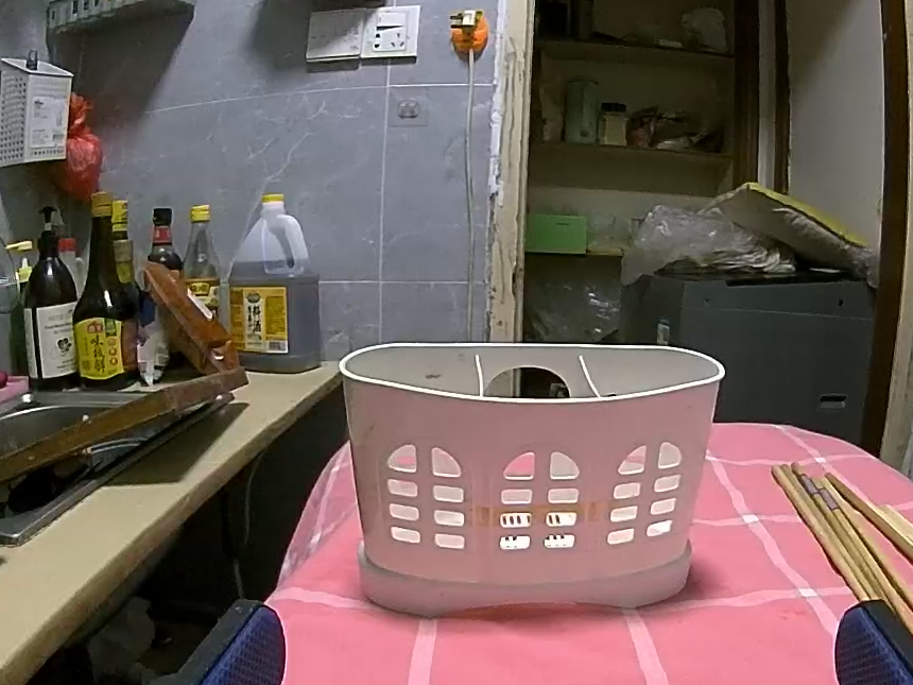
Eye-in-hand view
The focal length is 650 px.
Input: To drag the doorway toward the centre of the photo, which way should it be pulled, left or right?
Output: Left.
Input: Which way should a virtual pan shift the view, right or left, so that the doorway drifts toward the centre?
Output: Right.
